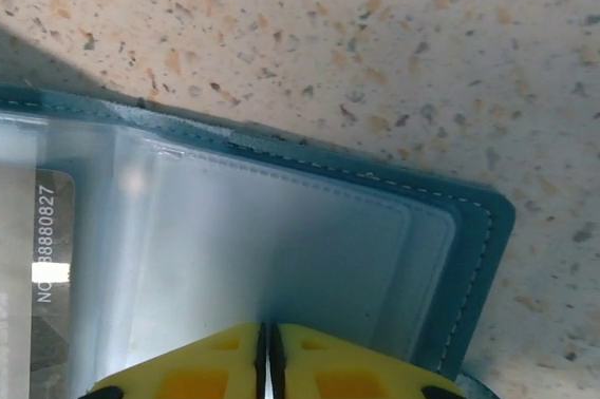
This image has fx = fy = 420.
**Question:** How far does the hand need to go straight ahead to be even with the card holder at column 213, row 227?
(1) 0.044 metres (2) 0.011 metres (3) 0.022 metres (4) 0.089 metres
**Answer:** (2)

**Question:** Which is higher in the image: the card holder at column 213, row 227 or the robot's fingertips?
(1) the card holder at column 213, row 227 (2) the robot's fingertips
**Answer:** (1)

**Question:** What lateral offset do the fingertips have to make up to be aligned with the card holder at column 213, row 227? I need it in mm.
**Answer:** left: 12 millimetres

